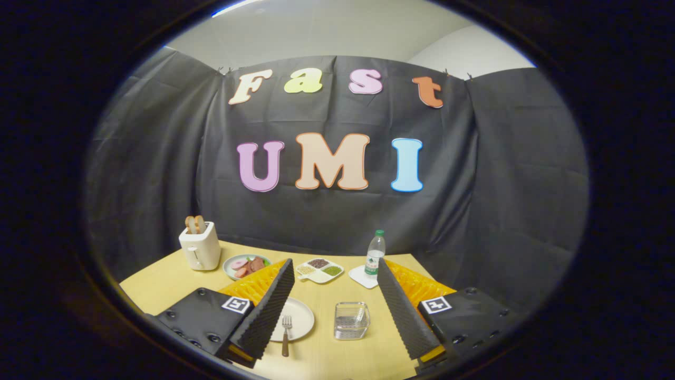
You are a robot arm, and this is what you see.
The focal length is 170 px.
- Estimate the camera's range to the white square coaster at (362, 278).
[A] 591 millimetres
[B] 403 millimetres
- [A] 591 millimetres
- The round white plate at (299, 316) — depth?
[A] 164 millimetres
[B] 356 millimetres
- [B] 356 millimetres
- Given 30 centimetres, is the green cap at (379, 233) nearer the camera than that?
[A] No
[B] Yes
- [A] No
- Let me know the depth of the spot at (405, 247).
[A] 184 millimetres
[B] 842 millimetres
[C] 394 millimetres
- [B] 842 millimetres
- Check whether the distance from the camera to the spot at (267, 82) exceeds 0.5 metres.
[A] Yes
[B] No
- [A] Yes
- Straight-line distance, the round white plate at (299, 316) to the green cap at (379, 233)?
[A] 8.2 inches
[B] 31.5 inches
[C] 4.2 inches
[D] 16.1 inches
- [D] 16.1 inches
